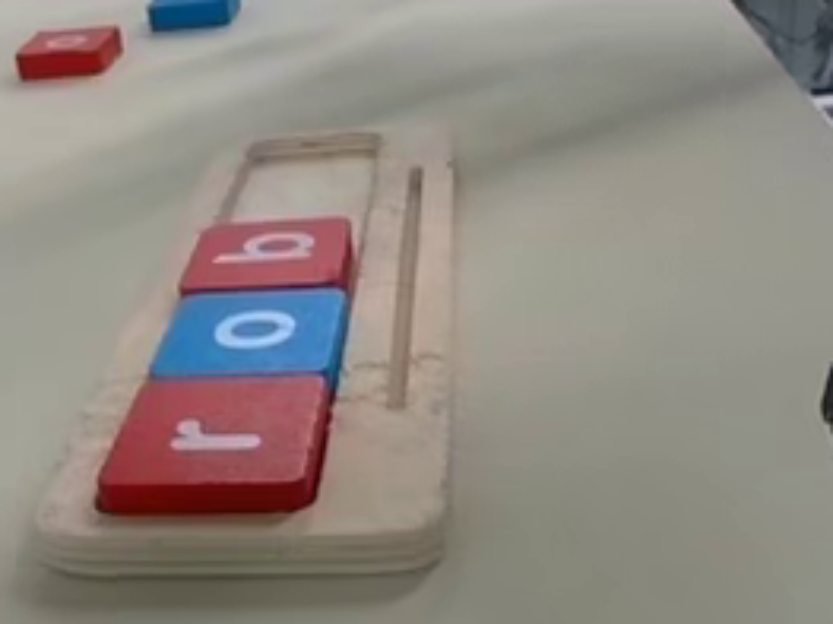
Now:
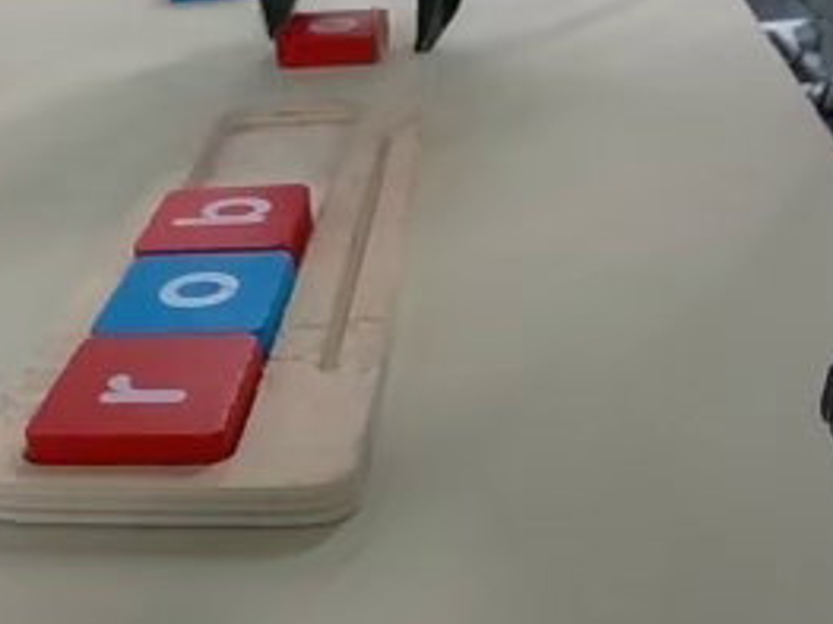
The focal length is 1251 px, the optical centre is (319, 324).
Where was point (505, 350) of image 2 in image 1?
[569, 385]
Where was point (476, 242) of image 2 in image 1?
[521, 274]
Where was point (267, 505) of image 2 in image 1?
[355, 552]
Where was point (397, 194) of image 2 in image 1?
[439, 227]
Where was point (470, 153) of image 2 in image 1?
[501, 183]
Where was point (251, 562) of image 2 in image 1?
[342, 612]
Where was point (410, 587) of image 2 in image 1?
out of view
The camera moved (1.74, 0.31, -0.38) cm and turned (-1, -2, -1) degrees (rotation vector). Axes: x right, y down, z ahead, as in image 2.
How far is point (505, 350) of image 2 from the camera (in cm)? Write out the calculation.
In image 1: (569, 385)
Lens distortion: small
Corrected for the turn = (569, 385) rotated by (1, 2, 1) degrees = (614, 368)
Disparity in x = 614 - 505 = 109 px
Pixels from centre = 614 - 319 = 295 px
Depth = (focal length × move right - pixels from centre × move ahead) / disparity = (1251 × 1.74 - 295 × (-0.38)) / 109 = (2176.74 - (-112.1)) / 109 = 2288.84 / 109 = 21.0 cm
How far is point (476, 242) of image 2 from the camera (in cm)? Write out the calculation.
In image 1: (521, 274)
Lens distortion: small
Corrected for the turn = (521, 274) rotated by (1, 2, 1) degrees = (567, 256)
Disparity in x = 567 - 476 = 91 px
Pixels from centre = 567 - 319 = 248 px
Depth = (focal length × move right - pixels from centre × move ahead) / disparity = (1251 × 1.74 - 248 × (-0.38)) / 91 = (2176.74 - (-94.24)) / 91 = 2270.98 / 91 = 25.0 cm
